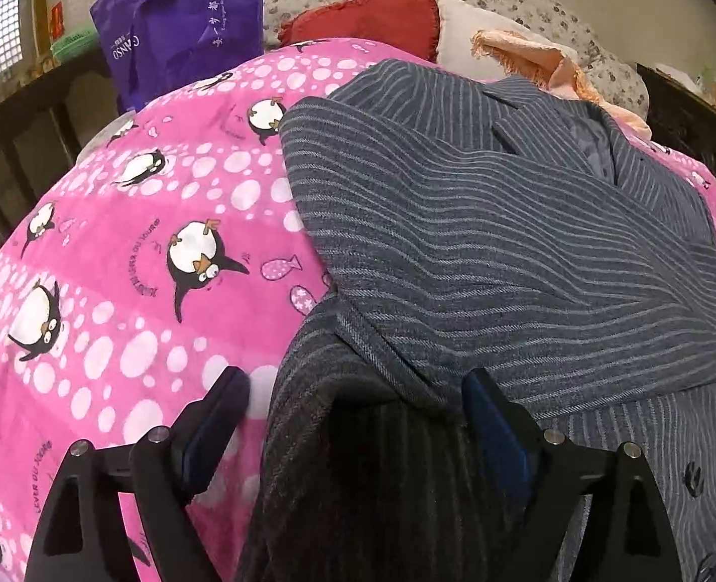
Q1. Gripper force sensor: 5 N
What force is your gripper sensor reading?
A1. 5 N

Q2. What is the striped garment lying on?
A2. The striped garment is lying on the bedcover with penguins on it.

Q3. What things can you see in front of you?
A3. I can see a striped grey garment, a penguin-print bedcover, a purple bag, some cushions, a peach-coloured cloth and my gripper's two fingers.

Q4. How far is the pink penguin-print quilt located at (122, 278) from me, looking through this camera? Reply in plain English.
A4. Somewhere near 13.0 cm.

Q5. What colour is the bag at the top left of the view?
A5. Purple

